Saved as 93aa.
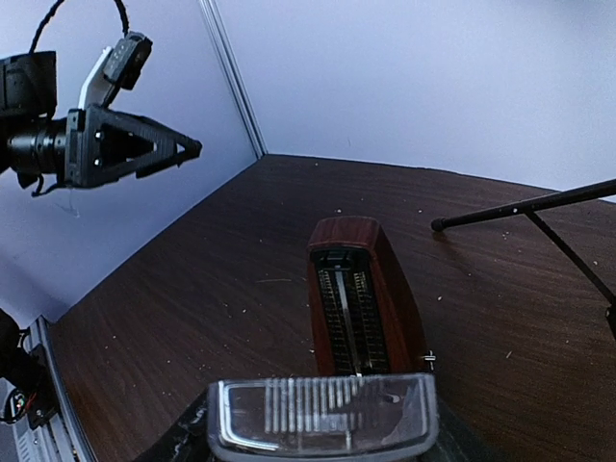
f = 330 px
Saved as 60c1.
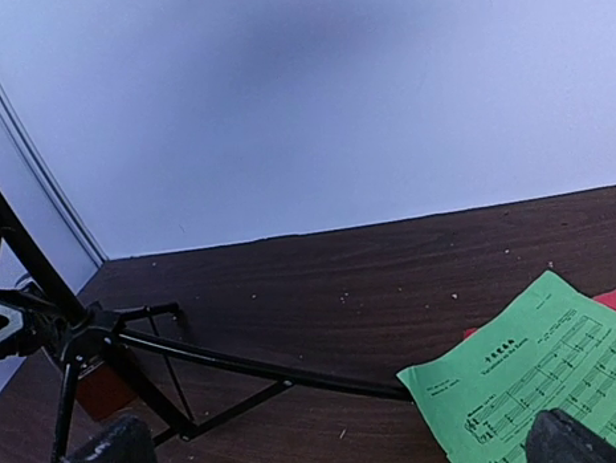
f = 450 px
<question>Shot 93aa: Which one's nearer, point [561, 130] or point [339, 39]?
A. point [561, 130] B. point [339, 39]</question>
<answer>A. point [561, 130]</answer>
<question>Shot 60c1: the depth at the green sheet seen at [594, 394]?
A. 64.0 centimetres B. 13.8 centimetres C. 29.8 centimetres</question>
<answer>C. 29.8 centimetres</answer>
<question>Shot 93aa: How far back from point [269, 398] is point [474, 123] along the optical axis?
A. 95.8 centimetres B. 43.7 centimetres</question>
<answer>B. 43.7 centimetres</answer>
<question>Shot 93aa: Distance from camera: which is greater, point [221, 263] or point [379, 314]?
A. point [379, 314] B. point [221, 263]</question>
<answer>B. point [221, 263]</answer>
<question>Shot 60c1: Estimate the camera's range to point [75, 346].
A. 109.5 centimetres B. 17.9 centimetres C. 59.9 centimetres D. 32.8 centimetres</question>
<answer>D. 32.8 centimetres</answer>
